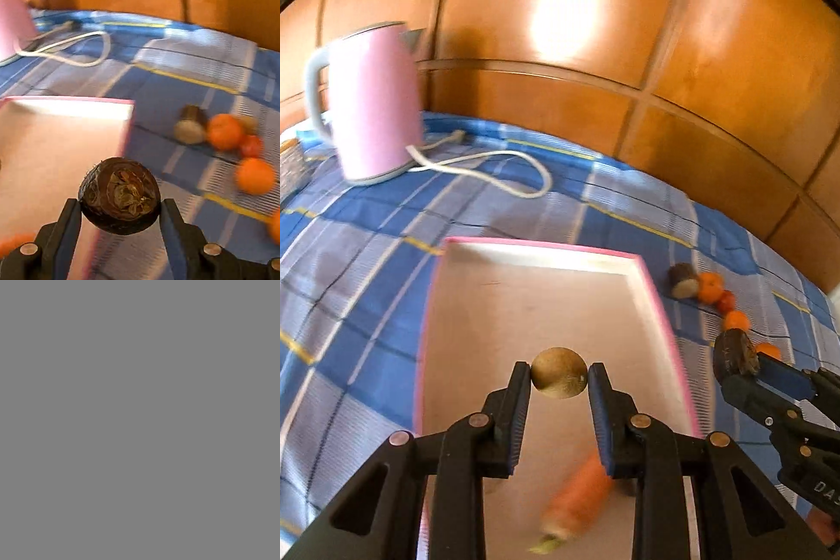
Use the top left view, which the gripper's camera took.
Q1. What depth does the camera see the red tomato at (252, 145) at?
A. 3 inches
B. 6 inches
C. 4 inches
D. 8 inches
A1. D

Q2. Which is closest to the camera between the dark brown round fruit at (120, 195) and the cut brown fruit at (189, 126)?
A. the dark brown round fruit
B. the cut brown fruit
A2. A

